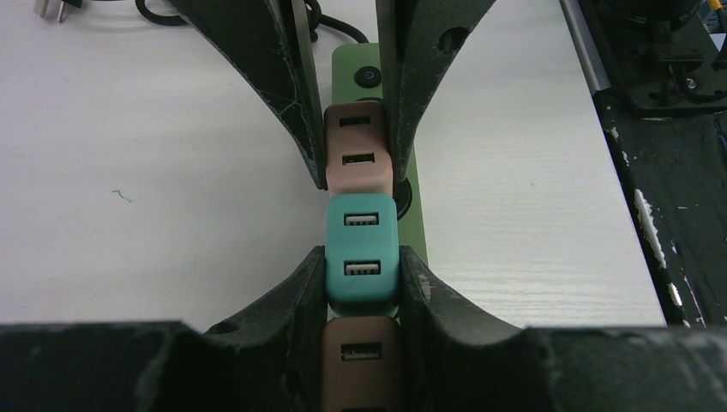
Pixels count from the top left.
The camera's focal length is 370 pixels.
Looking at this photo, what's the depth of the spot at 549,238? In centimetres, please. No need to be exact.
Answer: 21cm
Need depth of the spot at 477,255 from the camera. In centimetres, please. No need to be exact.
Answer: 20cm
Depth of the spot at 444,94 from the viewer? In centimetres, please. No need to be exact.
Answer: 25cm
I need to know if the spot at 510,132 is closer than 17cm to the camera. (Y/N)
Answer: N
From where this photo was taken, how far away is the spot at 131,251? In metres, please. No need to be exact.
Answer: 0.22m
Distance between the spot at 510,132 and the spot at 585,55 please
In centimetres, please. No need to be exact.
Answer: 9cm
